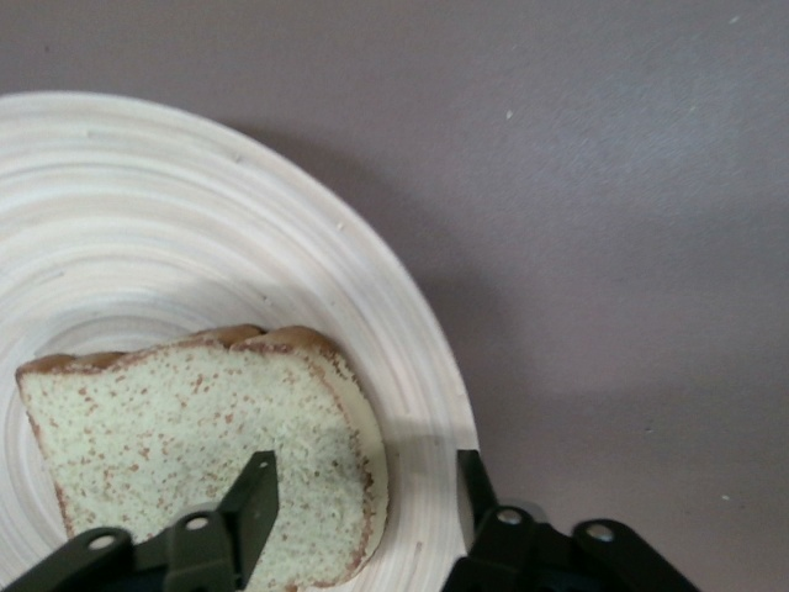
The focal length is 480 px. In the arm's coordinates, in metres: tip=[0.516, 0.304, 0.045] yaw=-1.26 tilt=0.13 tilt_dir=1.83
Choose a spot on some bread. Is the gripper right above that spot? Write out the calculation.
Bread: pixel (146, 432)
Where the gripper would land: (373, 452)
Offset right in the picture ≈ -0.092 m
Offset up in the picture ≈ 0.005 m
Picture right, in the arm's axes = (cos(yaw), sin(yaw)) = (cos(-1.26), sin(-1.26)) = (0.306, -0.952)
Picture up, in the arm's axes = (-sin(yaw), cos(yaw)) = (0.952, 0.306)
Move = offset right × picture right + offset up × picture up = -0.092 × (0.306, -0.952) + 0.005 × (0.952, 0.306) = (-0.023, 0.089) m
Goal = tip + move = (0.516, 0.304) + (-0.023, 0.089) = (0.493, 0.393) m
Length of the move = √((-0.023)² + 0.089²) = 0.092 m
Lined up (within 0.02 m)? 0.092 ≥ 0.02, so no
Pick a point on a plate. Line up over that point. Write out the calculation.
Plate: pixel (154, 227)
Where the gripper would land: (373, 452)
Offset right in the picture ≈ -0.087 m
Offset up in the picture ≈ 0.086 m
Picture right, in the arm's axes = (cos(yaw), sin(yaw)) = (cos(-1.26), sin(-1.26)) = (0.306, -0.952)
Picture up, in the arm's axes = (-sin(yaw), cos(yaw)) = (0.952, 0.306)
Move = offset right × picture right + offset up × picture up = -0.087 × (0.306, -0.952) + 0.086 × (0.952, 0.306) = (0.055, 0.109) m
Goal = tip + move = (0.516, 0.304) + (0.055, 0.109) = (0.571, 0.413) m
Length of the move = √(0.055² + 0.109²) = 0.122 m
Lined up to begin with (within 0.02 m)? 0.122 ≥ 0.02, so no
